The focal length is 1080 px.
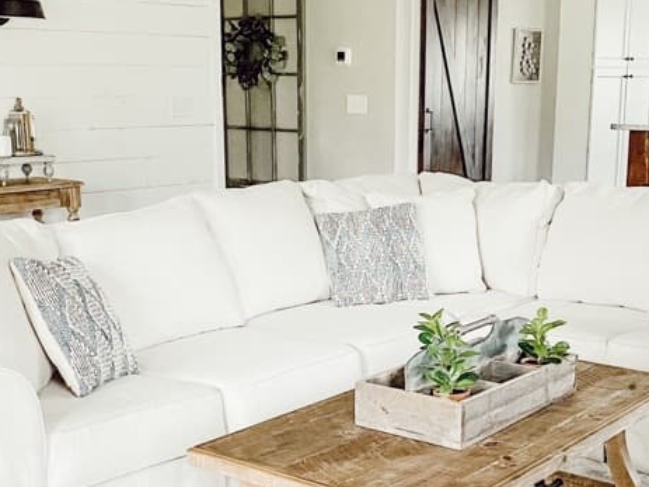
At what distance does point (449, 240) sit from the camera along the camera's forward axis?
4.44 metres

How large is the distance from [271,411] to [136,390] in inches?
16.4

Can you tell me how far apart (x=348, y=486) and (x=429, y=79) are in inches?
209

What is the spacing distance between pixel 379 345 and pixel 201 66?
342 cm

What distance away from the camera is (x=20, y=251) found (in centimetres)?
321

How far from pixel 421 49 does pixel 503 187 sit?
271 centimetres

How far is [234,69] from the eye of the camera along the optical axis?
26.5 ft

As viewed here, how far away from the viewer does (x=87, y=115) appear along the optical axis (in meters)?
6.01

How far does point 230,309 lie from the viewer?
12.4 feet

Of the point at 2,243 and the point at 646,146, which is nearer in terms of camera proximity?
the point at 2,243

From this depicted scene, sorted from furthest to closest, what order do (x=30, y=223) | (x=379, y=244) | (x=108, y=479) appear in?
(x=379, y=244)
(x=30, y=223)
(x=108, y=479)

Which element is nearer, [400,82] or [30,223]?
[30,223]

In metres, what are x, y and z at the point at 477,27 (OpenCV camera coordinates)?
(1.08, -1.51, 7.72)

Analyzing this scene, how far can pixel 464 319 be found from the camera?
4.05 meters

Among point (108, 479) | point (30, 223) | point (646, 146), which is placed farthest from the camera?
point (646, 146)

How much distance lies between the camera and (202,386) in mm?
3117

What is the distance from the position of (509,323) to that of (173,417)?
96 centimetres

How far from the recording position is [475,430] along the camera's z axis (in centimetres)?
256

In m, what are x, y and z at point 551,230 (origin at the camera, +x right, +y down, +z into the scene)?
(0.93, -0.05, 4.41)

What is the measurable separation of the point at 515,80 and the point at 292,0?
6.06ft

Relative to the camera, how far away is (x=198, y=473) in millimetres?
3057

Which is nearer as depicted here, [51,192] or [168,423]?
[168,423]

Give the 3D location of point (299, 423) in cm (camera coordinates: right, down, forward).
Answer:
(-6, 45, 269)
